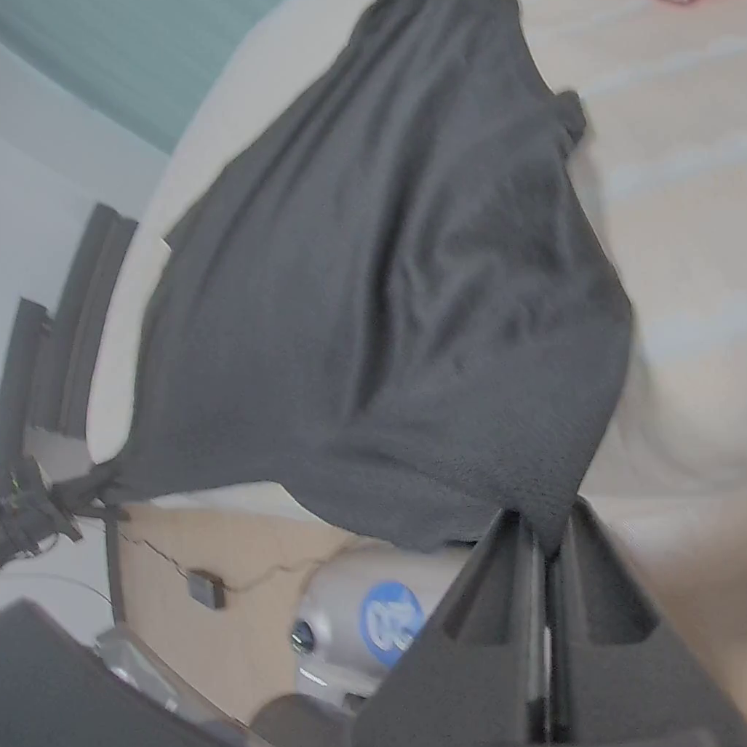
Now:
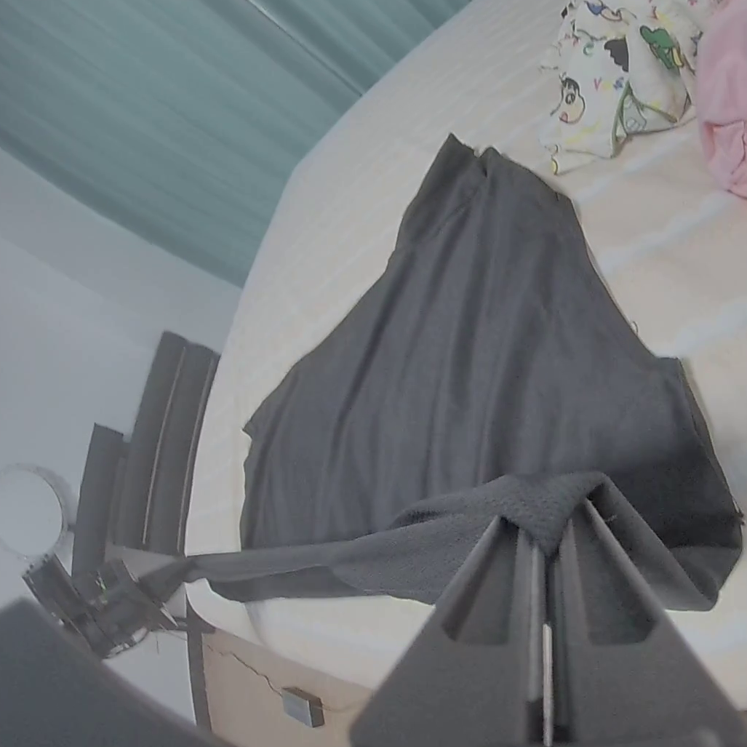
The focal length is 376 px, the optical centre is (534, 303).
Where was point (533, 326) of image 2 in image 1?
[445, 90]
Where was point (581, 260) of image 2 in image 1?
[503, 39]
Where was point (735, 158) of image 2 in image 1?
out of view
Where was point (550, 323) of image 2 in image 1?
[462, 87]
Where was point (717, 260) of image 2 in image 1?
[627, 38]
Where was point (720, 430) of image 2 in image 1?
[602, 154]
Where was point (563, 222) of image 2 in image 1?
[494, 14]
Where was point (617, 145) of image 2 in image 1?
out of view
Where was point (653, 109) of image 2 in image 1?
out of view
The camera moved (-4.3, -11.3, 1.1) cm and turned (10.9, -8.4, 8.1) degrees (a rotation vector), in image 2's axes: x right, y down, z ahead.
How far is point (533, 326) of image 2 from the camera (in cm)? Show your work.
Match in image 1: (445, 90)
Lens distortion: too large to triangulate
Depth by eye: about 27.0 cm
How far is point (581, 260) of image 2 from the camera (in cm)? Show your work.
Match in image 1: (503, 39)
Lens distortion: too large to triangulate
Depth by eye: about 27.0 cm
